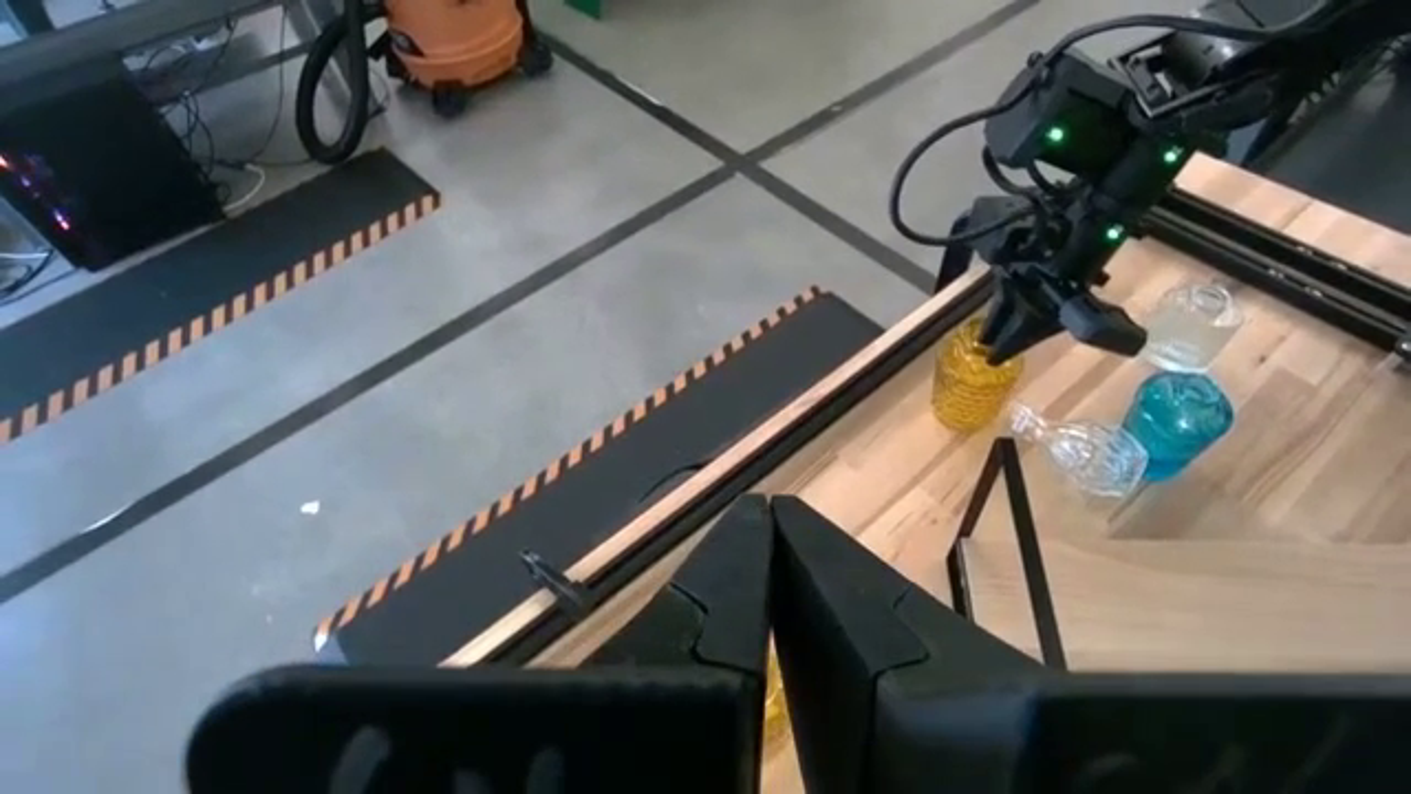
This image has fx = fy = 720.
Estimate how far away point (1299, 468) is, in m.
0.62
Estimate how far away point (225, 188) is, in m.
2.52
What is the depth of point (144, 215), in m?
2.30
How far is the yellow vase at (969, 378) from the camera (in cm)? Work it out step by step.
Actual size ~ 8.1 cm
Endpoints: (940, 347), (999, 410)
Size in the image = sqrt((999 - 940)**2 + (410 - 347)**2) = 86 px
Depth = focal length * actual size / size in the image = 720 * 8.1 / 86 = 67.8 cm
